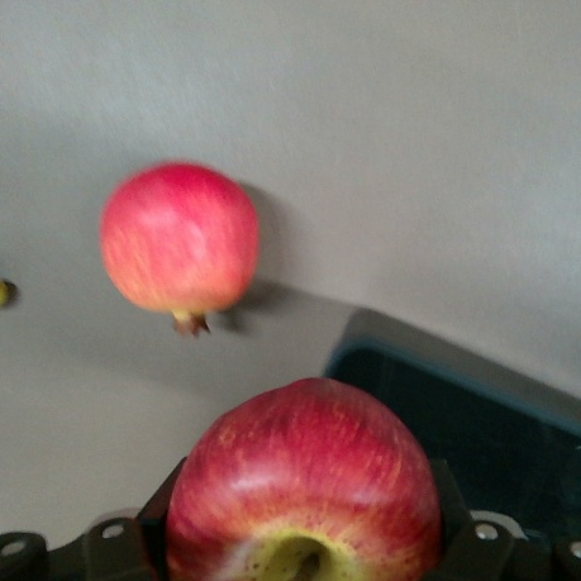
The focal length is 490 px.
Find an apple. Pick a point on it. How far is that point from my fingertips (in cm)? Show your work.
Where the fingertips would meet: pixel (313, 494), depth ≈ 16.4 cm
Apple: pixel (305, 503), depth ≈ 10.6 cm
Ahead = object depth - fingertip depth = 10.6 - 16.4 = -5.8 cm
Right of the fingertips ≈ 0.2 cm
Down from the fingertips ≈ -2.0 cm
Straight-line distance = √(ahead² + right² + down²) = √((-5.8)² + 0.2² + (-2.0)²) = 6.1 cm
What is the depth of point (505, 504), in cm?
31.7
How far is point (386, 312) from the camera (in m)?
0.29
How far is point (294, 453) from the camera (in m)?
0.11
